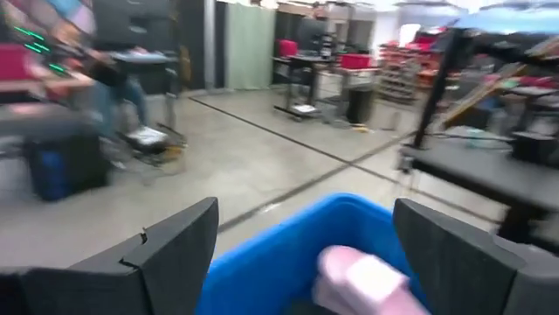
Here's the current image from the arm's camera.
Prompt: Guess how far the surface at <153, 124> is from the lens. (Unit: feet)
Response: approx. 11.6 feet

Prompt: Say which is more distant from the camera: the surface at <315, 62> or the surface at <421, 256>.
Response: the surface at <315, 62>

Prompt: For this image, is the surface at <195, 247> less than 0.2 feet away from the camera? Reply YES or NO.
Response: NO

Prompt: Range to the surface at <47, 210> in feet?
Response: approx. 6.8 feet

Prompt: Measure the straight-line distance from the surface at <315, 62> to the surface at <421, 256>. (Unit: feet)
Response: approx. 14.6 feet

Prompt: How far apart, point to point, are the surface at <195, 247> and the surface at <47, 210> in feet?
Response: approx. 8.6 feet

